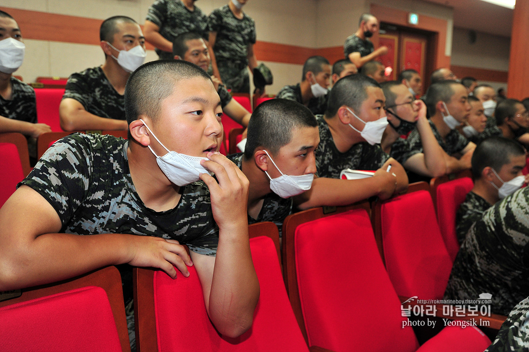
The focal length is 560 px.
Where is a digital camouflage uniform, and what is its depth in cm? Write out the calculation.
Pixel: (116, 200)
Edge pixels: (41, 158), (214, 254)
Apparent size = √((214 - 41)² + (254 - 158)²) = 198 px
Real size ≈ 41.2 cm
Depth = focal length × real size / apparent size = 560 × 41.2 / 198 = 116.5 cm
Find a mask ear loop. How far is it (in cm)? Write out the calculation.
Pixel: (155, 138)
Edge pixels: (140, 119), (167, 152)
Apparent size = √((167 - 140)² + (152 - 119)²) = 43 px
Real size ≈ 9.2 cm
Depth = focal length × real size / apparent size = 560 × 9.2 / 43 = 119.8 cm
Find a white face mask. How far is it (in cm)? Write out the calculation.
Pixel: (179, 165)
Edge pixels: (140, 120), (199, 179)
Apparent size = √((199 - 140)² + (179 - 120)²) = 83 px
Real size ≈ 17.7 cm
Depth = focal length × real size / apparent size = 560 × 17.7 / 83 = 119.4 cm
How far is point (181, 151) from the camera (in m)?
1.18
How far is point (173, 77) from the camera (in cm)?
120.0
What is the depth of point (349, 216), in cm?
159.4
